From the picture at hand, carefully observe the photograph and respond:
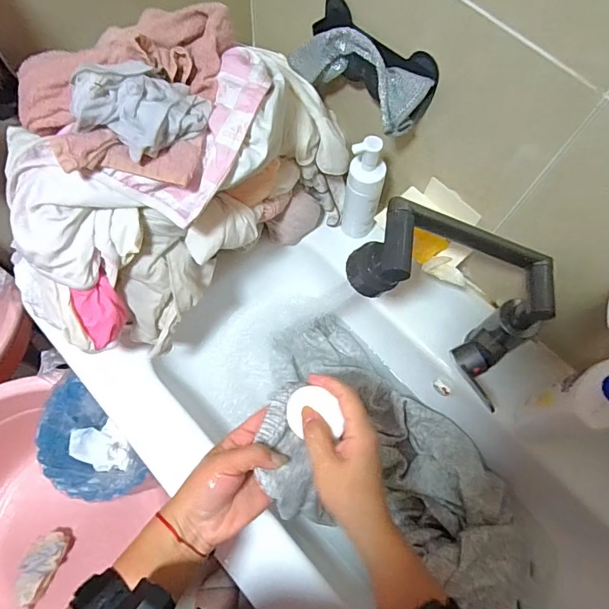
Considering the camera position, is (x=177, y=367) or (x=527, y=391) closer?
(x=527, y=391)

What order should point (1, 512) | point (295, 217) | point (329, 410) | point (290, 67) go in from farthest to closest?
point (1, 512)
point (295, 217)
point (290, 67)
point (329, 410)

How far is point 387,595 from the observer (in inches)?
14.59

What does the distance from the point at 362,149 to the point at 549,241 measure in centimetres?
22.9

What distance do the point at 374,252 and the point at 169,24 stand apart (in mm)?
303

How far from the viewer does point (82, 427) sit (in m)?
0.657

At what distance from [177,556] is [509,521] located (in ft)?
1.339

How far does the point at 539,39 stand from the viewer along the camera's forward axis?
1.224 ft

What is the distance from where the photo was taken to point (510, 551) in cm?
55.1

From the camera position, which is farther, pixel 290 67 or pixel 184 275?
pixel 290 67

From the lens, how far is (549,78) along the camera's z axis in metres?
0.386

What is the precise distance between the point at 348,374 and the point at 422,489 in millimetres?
180

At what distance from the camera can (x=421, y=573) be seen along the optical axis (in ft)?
1.209

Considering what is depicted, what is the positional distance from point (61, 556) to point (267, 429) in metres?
0.604

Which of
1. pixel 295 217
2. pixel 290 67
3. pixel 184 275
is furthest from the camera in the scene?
pixel 295 217

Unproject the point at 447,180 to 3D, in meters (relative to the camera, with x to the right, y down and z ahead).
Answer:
(0.175, -0.152, 0.543)

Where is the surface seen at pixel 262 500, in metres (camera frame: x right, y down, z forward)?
(-0.040, 0.186, 0.423)

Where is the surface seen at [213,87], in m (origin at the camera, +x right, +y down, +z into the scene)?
(-0.089, -0.214, 0.437)

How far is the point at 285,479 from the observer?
42.3 centimetres

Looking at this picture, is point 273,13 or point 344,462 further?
point 273,13

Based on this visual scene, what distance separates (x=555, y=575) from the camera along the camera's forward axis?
0.540 metres

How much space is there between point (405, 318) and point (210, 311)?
0.285 meters

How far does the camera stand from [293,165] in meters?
0.558
